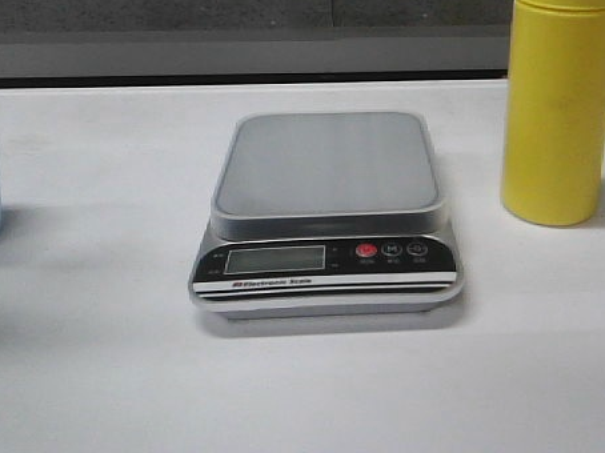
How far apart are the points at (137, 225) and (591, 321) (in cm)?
28.6
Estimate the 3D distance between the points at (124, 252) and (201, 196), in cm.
7.2
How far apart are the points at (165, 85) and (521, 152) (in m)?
0.39
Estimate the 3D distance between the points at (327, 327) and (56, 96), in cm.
43.4
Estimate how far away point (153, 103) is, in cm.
61.5
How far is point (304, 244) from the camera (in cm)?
37.5
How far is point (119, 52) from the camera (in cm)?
66.8
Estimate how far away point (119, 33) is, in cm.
65.8
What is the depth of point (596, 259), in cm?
39.2
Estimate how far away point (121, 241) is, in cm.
41.4
